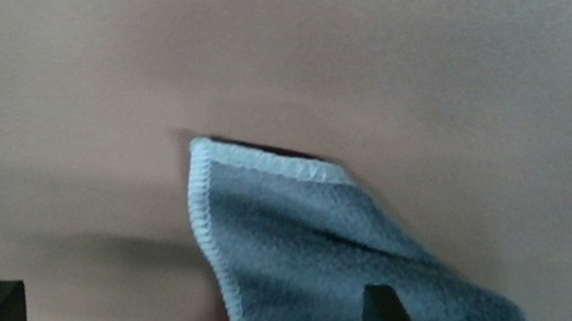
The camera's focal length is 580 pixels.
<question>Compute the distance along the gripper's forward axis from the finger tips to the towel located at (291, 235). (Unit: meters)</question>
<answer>0.010 m more.</answer>
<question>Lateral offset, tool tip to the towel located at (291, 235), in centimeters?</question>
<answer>Just about 2.7 cm right.</answer>
